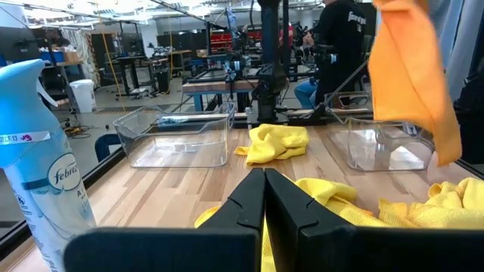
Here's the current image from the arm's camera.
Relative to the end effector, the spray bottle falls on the left.
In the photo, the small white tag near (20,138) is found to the left of the gripper.
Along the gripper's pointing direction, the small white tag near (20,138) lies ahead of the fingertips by 12 centimetres.
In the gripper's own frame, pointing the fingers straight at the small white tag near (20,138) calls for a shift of 22 centimetres left and 2 centimetres down.
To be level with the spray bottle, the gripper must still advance 12 centimetres.
